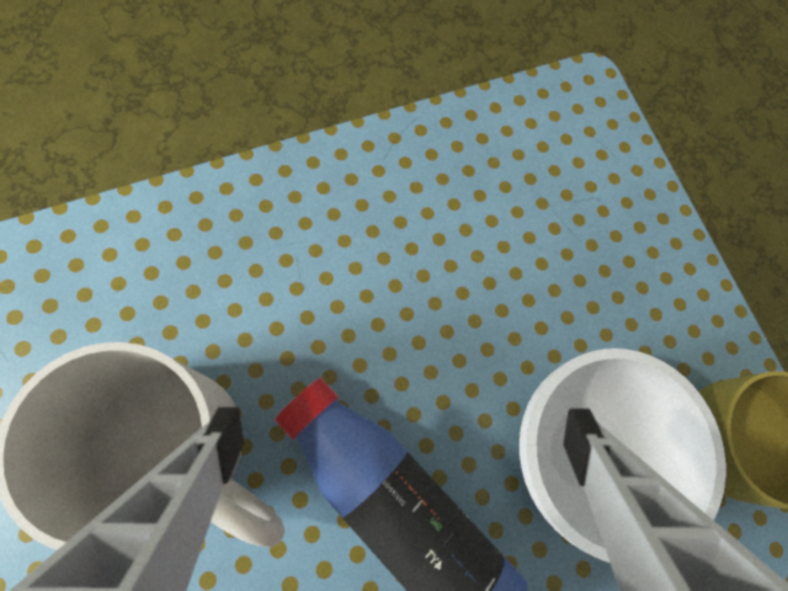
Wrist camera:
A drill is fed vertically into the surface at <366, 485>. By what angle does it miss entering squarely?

~10°

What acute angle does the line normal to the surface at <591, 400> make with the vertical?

~38°

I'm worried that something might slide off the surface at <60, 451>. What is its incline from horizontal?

~90°

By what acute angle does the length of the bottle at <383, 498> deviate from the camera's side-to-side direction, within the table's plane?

~46°

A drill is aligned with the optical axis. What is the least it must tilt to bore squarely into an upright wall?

~74°

